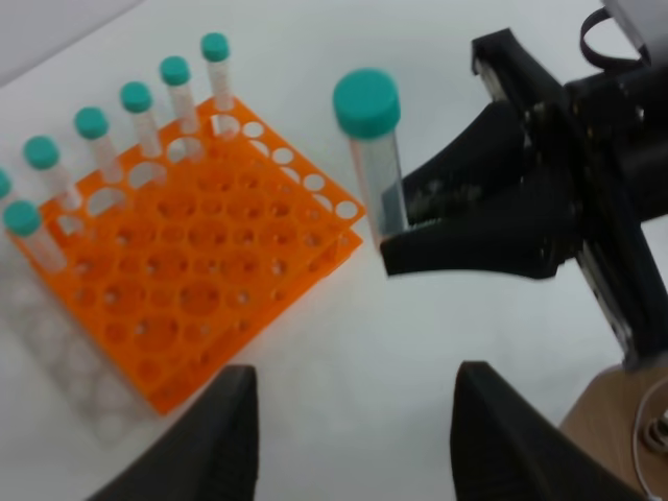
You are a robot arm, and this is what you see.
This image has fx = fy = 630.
From the hand camera, give the teal-green cap near (x=367, y=109)'s vertical offset from the gripper centerline. Report lengths in inches.
1.5 in up.
In order to align with the teal cap near (x=22, y=216), should the arm translate left or right?
Left.
Along the approach direction, how far must the gripper still advance to reach the teal cap near (x=22, y=216)? Report lengths in inches.
9.7 in.
